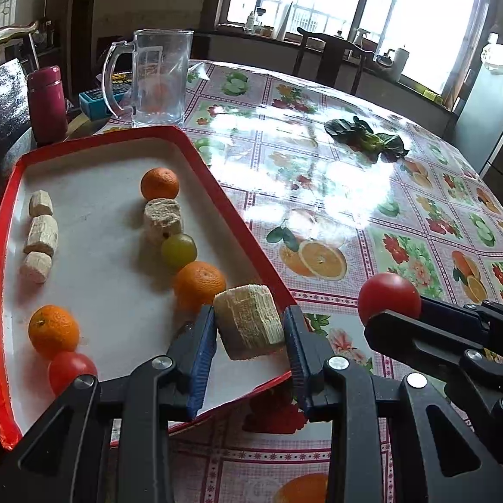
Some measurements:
In this image, the depth of the green grape is roughly 0.186 m.
Between the small tomato and the dark red flask, the object deeper in the scene is the dark red flask.
The pale ridged fruit chunk is approximately 0.027 m in width.
The distance separating the green grape at pixel x=178, y=249 and the fruit-print tablecloth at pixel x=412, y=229 is roughly 0.297 m.
